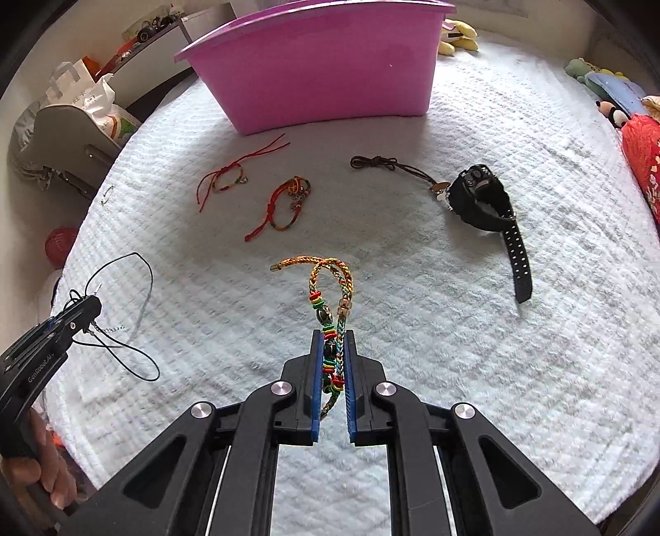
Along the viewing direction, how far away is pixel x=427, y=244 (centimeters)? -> 22.1cm
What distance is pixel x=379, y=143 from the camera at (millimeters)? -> 284mm
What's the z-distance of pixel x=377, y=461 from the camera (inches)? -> 6.3in
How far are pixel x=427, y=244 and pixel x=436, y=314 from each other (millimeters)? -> 66mm
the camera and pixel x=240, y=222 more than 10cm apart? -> yes
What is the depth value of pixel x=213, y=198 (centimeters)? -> 29.9cm
